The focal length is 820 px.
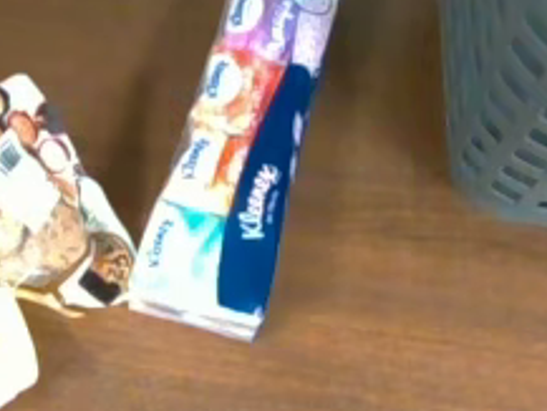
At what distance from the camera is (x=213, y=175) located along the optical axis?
1.498 ft

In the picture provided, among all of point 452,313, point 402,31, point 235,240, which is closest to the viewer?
point 235,240

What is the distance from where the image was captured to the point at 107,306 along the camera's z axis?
478 millimetres

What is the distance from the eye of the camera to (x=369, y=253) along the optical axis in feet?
1.683

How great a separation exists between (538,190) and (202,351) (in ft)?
0.678

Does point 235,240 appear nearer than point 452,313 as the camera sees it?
Yes

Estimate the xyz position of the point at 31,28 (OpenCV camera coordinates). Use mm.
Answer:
(-171, -124, 553)

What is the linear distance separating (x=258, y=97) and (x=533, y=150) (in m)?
0.152

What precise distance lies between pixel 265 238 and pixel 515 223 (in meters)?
0.174

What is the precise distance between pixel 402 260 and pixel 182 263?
0.483 feet

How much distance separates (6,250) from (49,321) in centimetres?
5.9

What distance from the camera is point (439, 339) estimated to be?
497mm

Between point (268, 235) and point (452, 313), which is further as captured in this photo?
point (452, 313)

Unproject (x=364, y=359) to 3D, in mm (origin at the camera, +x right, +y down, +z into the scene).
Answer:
(49, 87, 486)

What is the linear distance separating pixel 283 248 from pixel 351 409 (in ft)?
0.330

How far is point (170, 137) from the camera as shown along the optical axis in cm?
53.0

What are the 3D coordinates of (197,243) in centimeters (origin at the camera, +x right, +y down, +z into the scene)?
(-4.2, 2.0, 44.1)

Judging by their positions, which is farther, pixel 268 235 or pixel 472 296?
pixel 472 296

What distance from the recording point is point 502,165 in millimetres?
461

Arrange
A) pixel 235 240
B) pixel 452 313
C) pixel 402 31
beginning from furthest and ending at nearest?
pixel 402 31 → pixel 452 313 → pixel 235 240

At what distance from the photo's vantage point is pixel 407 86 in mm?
566

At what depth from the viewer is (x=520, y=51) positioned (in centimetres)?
38.5

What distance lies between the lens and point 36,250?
1.459 ft
